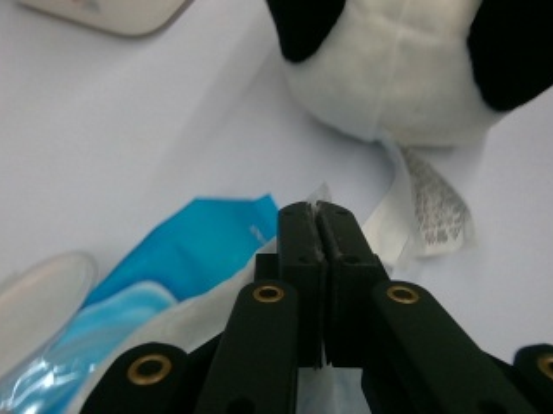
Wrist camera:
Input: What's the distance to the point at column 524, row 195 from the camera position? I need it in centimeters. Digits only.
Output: 21.1
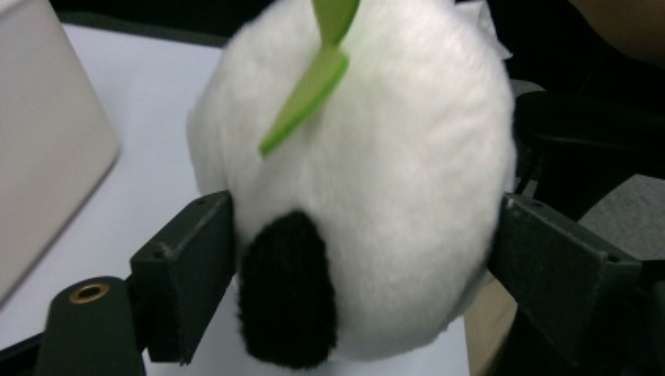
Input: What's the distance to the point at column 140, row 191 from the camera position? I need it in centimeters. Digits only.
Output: 29.0
